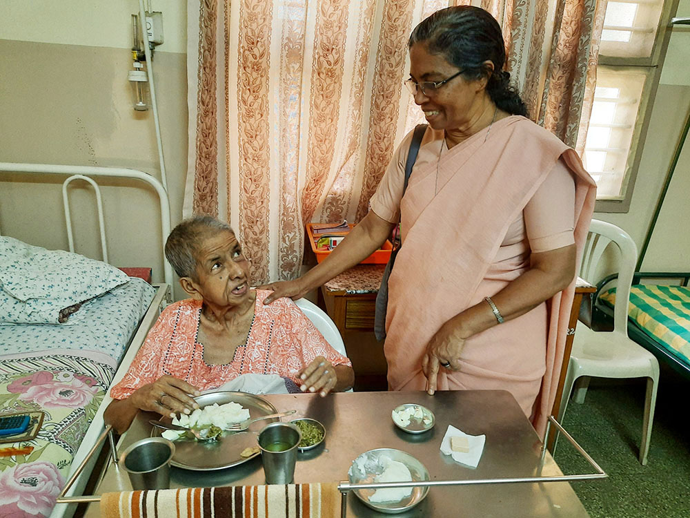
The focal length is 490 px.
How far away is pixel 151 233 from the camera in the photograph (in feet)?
8.46

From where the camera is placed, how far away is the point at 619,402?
2.85 metres

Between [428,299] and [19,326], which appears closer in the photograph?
[428,299]

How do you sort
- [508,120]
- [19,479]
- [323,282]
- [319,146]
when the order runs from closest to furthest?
1. [19,479]
2. [508,120]
3. [323,282]
4. [319,146]

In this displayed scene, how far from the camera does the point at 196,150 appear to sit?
226cm

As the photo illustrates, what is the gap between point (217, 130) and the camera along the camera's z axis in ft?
7.53

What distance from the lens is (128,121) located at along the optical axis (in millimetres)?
2404

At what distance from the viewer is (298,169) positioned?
2.41 m

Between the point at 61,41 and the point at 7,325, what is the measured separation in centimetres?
131

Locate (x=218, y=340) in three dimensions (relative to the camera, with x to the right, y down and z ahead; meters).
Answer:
(-0.39, 0.25, 1.51)

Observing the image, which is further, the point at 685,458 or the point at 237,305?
the point at 685,458

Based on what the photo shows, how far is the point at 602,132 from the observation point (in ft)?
8.97

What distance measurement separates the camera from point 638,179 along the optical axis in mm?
2879

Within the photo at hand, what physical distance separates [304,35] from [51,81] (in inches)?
48.2

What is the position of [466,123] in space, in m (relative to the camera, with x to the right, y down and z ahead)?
(0.36, -0.40, 1.46)

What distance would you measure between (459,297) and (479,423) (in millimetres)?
410

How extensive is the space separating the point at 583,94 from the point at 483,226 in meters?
1.40

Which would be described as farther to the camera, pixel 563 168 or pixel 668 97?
pixel 668 97

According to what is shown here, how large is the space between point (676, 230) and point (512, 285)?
226 centimetres

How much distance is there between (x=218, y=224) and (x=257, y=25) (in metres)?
1.11

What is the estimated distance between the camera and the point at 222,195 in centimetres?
242

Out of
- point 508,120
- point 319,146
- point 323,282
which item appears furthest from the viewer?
point 319,146

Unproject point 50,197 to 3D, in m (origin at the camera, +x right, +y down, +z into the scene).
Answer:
(-1.49, -0.31, 2.46)
